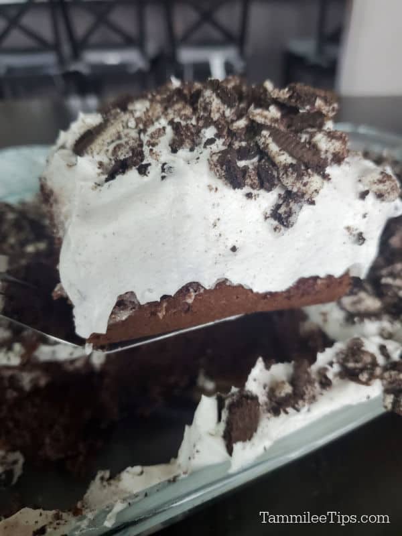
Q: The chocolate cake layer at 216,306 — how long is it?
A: Roughly 7.5 centimetres
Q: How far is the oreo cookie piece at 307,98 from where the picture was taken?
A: Roughly 15.5 centimetres
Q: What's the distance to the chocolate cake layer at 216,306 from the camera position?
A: Roughly 16.1 centimetres
